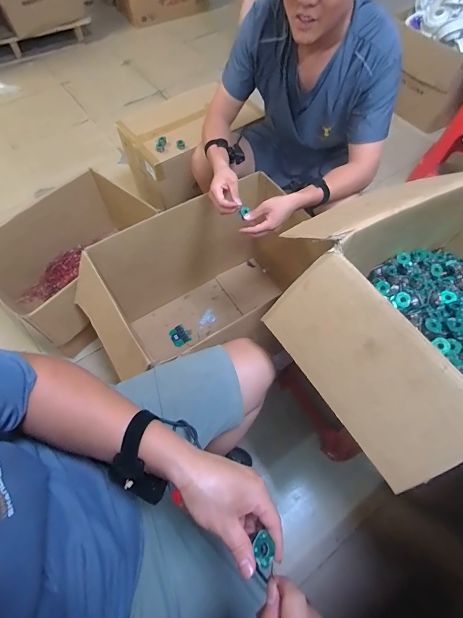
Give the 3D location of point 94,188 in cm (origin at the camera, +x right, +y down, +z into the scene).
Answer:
(-60.1, -52.7, 144.3)

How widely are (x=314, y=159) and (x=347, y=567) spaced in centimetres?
135.5

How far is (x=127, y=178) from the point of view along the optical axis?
206.7 centimetres

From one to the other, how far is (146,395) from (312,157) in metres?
1.019

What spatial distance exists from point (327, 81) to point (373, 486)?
50.45 inches

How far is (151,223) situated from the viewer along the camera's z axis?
3.517 feet

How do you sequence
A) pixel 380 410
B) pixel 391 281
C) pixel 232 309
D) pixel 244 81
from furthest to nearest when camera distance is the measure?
pixel 232 309
pixel 244 81
pixel 391 281
pixel 380 410

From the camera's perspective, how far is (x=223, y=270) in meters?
1.544

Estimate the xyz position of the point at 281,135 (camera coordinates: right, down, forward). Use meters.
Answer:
(0.179, -0.617, 1.166)

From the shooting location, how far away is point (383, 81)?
83.4cm

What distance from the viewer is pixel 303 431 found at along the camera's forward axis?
1.065m

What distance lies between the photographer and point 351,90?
2.950 feet

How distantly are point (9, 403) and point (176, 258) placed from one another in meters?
1.043

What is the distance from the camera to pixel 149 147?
54.36 inches

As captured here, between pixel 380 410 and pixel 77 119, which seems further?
pixel 77 119

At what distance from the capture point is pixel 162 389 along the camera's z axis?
58.4 centimetres

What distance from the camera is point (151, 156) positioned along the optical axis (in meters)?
1.354

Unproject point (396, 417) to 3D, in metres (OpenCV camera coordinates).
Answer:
(0.241, 0.159, 0.475)

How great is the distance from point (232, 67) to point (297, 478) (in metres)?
1.325

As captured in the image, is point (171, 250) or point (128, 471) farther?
point (171, 250)

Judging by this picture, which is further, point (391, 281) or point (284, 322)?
point (391, 281)

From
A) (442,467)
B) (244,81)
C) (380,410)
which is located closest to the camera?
(442,467)

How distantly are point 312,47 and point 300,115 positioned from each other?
0.586 ft
